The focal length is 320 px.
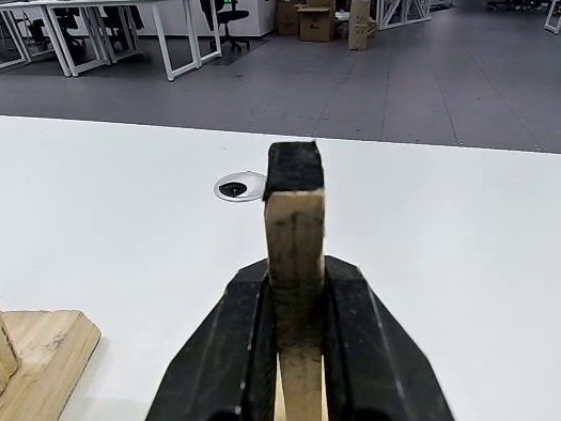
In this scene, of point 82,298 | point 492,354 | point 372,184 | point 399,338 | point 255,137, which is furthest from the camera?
point 255,137

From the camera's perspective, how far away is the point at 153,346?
0.624 feet

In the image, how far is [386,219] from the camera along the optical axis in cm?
27.7

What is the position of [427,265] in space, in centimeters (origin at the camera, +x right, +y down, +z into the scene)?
(10.9, 4.0, 23.0)

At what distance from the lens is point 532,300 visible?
0.20 metres

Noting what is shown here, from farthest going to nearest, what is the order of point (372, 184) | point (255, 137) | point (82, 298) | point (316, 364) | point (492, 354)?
point (255, 137) → point (372, 184) → point (82, 298) → point (492, 354) → point (316, 364)

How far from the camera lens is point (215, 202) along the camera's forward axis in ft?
1.03

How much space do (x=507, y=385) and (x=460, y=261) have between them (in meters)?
0.09

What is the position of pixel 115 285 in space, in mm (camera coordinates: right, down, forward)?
(-115, 53, 232)

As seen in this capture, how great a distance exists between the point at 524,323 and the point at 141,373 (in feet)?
0.75

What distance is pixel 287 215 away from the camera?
6.6 centimetres

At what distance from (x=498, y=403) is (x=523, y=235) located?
0.15 m

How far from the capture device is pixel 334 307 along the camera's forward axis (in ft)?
0.22

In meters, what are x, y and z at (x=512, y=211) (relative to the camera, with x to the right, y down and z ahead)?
(0.205, 0.000, 0.277)

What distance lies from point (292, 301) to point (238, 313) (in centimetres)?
1.3

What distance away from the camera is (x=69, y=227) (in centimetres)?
29.3

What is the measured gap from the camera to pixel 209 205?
308 millimetres

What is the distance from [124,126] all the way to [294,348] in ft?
1.54

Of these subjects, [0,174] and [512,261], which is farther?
[0,174]

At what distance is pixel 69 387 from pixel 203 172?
9.23 inches

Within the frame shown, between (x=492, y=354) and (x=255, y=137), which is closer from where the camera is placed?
(x=492, y=354)

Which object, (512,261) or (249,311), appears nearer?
(249,311)

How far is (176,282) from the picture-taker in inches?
9.04
